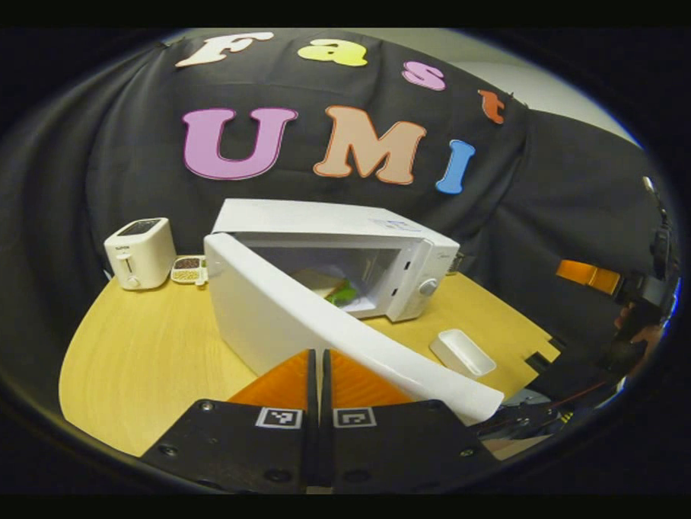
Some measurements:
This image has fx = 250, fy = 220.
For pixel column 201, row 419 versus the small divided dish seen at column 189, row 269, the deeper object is the small divided dish seen at column 189, row 269.
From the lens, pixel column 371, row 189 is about 28.5 inches away.
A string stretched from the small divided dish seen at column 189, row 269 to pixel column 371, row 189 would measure 23.3 inches.
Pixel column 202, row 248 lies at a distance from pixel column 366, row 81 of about 30.4 inches.
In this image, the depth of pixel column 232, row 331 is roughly 11.3 inches.
